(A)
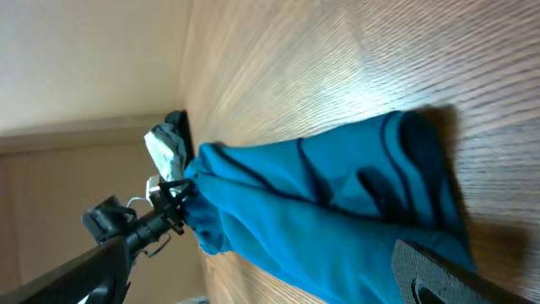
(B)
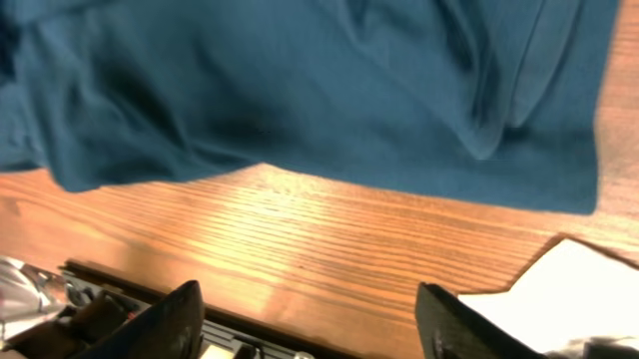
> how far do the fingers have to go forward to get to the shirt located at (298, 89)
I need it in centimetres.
18.6
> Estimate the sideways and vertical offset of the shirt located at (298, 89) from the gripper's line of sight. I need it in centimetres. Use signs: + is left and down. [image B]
1.5, -2.9
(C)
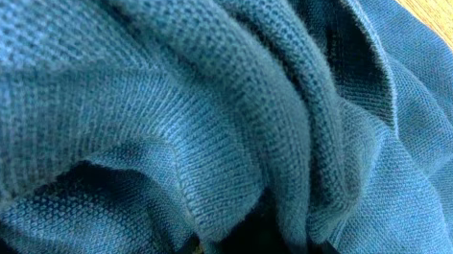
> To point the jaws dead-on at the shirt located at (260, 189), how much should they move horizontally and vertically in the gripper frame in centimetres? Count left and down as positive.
-0.1, -2.3
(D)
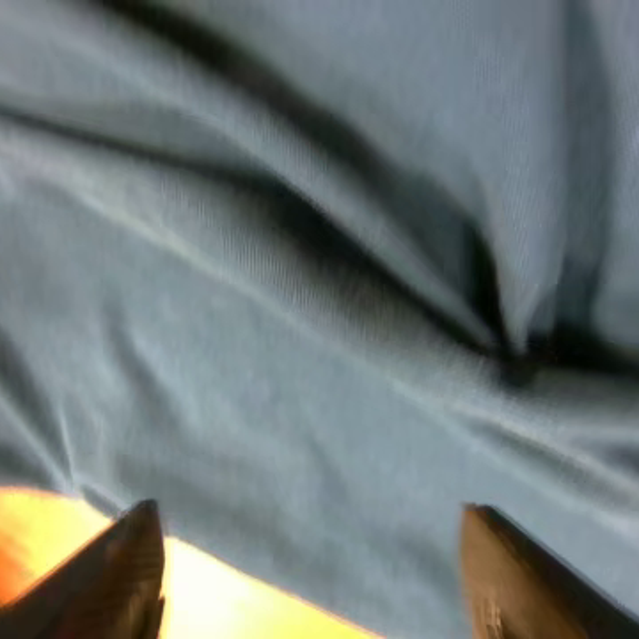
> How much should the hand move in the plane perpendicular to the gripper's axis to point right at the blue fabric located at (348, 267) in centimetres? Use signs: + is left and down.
-0.8, -0.6
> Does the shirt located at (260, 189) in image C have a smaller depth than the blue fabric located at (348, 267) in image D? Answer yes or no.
yes
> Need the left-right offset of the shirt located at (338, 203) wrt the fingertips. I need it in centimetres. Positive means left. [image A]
-4.8
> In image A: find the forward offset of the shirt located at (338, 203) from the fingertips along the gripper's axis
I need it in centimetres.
8.4
